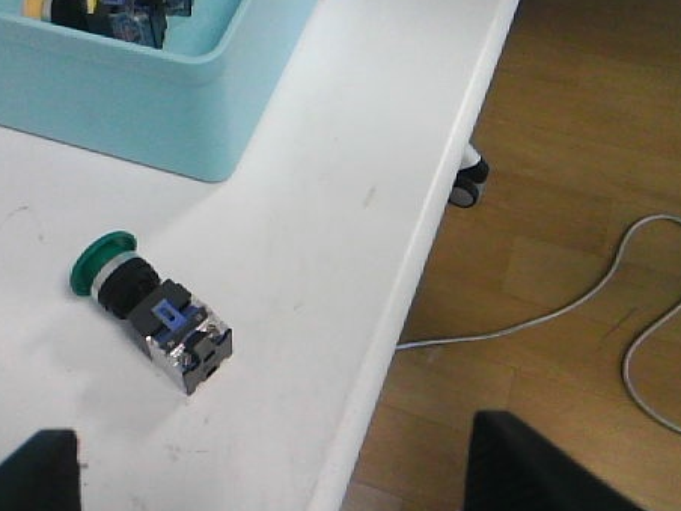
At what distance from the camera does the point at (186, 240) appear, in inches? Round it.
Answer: about 15 inches
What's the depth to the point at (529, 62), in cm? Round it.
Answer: about 153 centimeters
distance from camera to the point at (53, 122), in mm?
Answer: about 392 millimeters
